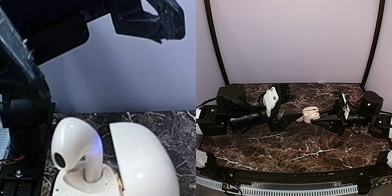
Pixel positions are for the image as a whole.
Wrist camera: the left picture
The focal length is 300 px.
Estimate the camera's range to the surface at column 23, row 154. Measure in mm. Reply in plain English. Judging by eye, the surface at column 23, row 154 is 588 millimetres from the camera.
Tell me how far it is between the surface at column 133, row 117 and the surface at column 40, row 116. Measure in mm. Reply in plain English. Going straight from the surface at column 133, row 117 to the surface at column 40, row 116 covers 285 millimetres.
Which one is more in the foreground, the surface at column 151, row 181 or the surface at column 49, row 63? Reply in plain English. Looking at the surface at column 151, row 181 and the surface at column 49, row 63, what sits nearer the lens is the surface at column 151, row 181.
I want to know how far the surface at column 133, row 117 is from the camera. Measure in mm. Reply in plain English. The camera is separated from the surface at column 133, row 117 by 754 millimetres.
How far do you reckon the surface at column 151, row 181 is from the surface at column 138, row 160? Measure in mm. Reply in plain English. The Euclidean distance from the surface at column 151, row 181 to the surface at column 138, row 160 measures 8 millimetres.
